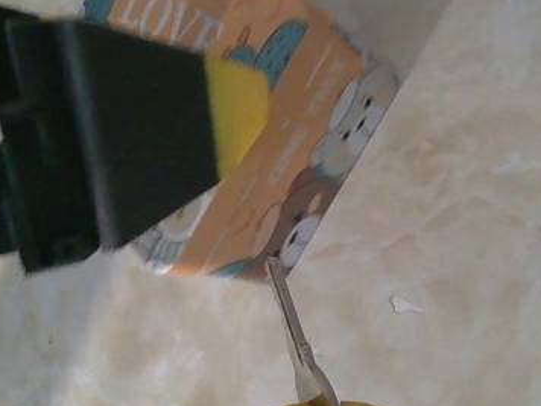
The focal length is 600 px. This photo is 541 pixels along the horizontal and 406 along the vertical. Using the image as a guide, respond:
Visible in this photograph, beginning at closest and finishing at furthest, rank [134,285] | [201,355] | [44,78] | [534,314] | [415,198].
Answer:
1. [44,78]
2. [534,314]
3. [415,198]
4. [201,355]
5. [134,285]

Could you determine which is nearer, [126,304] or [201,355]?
[201,355]

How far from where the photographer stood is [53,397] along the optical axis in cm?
41.5

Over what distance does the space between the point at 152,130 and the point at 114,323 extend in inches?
10.21

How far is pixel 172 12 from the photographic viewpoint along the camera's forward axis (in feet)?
0.847

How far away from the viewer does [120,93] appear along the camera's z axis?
151 mm

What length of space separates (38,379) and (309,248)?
25.0 centimetres

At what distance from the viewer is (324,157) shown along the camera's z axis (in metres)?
0.266

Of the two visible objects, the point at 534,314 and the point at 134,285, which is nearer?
the point at 534,314

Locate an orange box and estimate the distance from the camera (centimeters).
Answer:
(303, 84), 23.5 centimeters

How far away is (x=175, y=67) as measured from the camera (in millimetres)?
156

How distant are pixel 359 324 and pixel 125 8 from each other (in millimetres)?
177

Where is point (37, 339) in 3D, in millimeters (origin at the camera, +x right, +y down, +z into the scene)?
(-169, 99, 444)

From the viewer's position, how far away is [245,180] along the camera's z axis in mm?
233

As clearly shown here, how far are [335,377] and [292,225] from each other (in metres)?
0.072

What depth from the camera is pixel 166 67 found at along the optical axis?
0.509 feet

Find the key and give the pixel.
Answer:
(294,329)

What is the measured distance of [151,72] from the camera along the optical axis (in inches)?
6.04

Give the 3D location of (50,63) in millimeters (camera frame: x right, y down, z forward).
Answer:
(-52, -33, 147)
